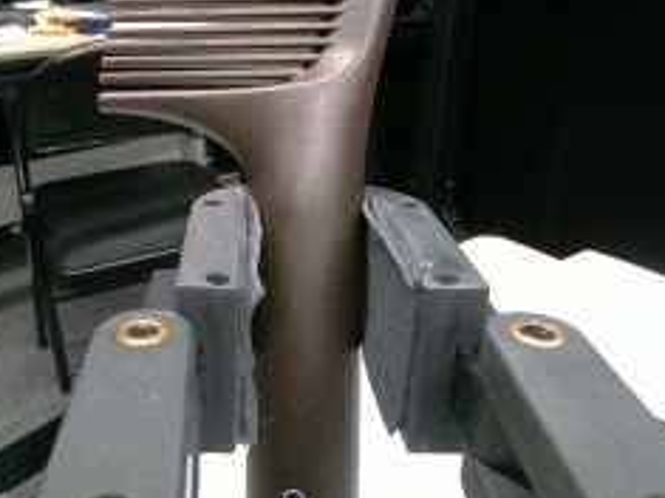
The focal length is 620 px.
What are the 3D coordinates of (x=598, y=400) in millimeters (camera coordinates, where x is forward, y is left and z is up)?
(64, -26, -15)

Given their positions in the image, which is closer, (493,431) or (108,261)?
(493,431)

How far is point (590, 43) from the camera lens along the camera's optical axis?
3.812 feet

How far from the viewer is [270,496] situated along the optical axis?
0.10m

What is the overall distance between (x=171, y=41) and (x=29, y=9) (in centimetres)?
134.8

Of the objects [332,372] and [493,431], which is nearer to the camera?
[493,431]

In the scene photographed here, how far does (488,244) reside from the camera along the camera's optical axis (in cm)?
61.2

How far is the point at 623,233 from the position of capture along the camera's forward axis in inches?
46.91

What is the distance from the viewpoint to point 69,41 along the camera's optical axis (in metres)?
1.00

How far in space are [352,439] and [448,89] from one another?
1.34 metres

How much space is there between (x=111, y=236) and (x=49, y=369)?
0.50 metres

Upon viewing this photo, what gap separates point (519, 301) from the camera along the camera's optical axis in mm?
485

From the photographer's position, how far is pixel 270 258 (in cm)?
9.2

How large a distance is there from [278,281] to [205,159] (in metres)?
1.39

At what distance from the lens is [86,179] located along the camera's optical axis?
4.135ft

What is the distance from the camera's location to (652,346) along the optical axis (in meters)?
0.44

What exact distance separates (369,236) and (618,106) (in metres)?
1.19

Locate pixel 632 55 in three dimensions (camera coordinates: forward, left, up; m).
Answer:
(1.104, -0.507, 0.332)

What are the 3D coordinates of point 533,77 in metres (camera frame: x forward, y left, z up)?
(1.281, -0.399, 0.345)

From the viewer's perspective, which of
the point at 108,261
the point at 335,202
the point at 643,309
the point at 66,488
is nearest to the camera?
the point at 66,488

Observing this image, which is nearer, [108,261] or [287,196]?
[287,196]

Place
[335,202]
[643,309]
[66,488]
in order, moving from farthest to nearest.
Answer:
[643,309] > [335,202] > [66,488]
